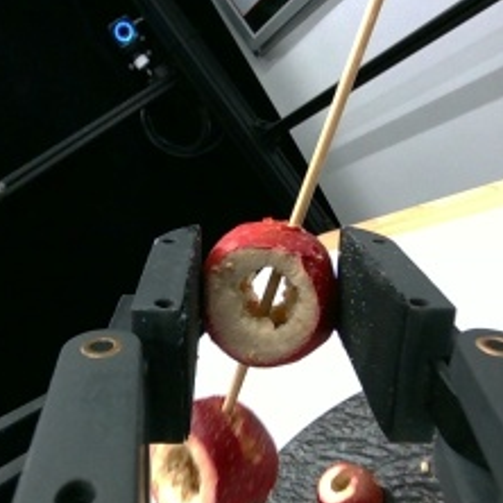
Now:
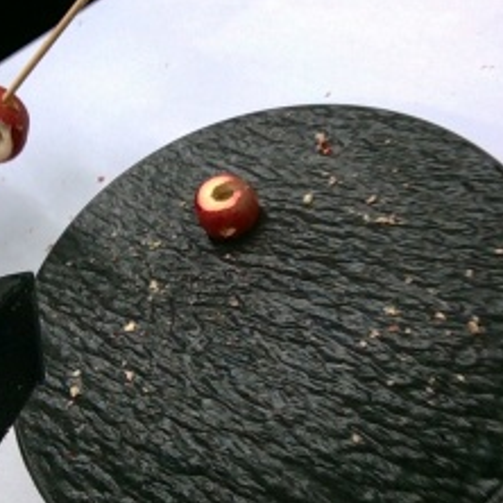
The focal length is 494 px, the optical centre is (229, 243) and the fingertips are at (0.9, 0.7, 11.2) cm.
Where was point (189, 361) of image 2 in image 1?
out of view
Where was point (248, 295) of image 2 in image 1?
out of view
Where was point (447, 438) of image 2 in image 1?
out of view
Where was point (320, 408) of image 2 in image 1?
out of view
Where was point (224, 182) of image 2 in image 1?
[340, 471]
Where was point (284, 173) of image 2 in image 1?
[394, 449]
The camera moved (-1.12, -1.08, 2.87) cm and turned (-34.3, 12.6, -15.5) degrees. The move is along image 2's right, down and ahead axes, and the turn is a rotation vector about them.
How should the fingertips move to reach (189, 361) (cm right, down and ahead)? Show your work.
Same point in image 1: out of view, so can't triangulate
Estimated depth ≈ 19.0 cm
Right of the camera = (x - centre x) · depth / focal length = (189 - 229) · 19.0 / 494 = -1.5 cm
Down from the camera = (y - centre y) · depth / focal length = (361 - 243) · 19.0 / 494 = 4.5 cm
Offset = (right, down, depth) - fingertips = (-1.5, 4.5, 19.0) - (0.9, 0.7, 11.2) = (-2.4, 3.8, 7.8) cm
Between the fingers? no
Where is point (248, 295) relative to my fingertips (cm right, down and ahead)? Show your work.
Same point in image 1: out of view, so can't triangulate
Estimated depth ≈ 20.3 cm
Right of the camera = (x - centre x) · depth / focal length = (248 - 229) · 20.3 / 494 = 0.8 cm
Down from the camera = (y - centre y) · depth / focal length = (295 - 243) · 20.3 / 494 = 2.1 cm
Offset = (right, down, depth) - fingertips = (0.8, 2.1, 20.3) - (0.9, 0.7, 11.2) = (-0.1, 1.4, 9.1) cm
Between the fingers? no
